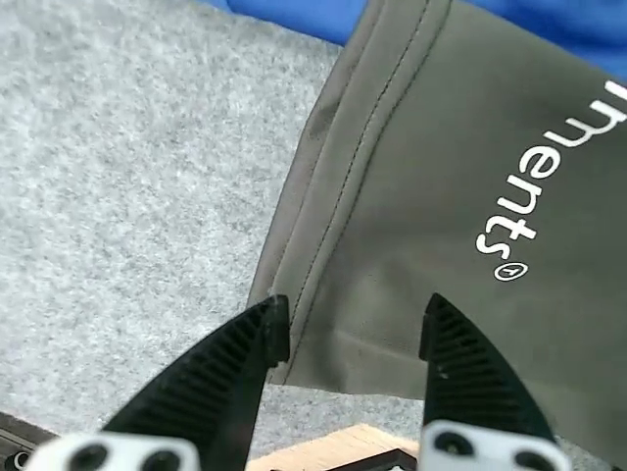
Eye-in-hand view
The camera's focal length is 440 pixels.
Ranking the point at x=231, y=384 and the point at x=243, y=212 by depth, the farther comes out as the point at x=243, y=212.
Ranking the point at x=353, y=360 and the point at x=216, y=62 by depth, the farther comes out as the point at x=353, y=360.
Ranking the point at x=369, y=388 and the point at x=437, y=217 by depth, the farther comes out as the point at x=369, y=388.
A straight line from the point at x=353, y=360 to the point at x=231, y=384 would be 0.096 m long.
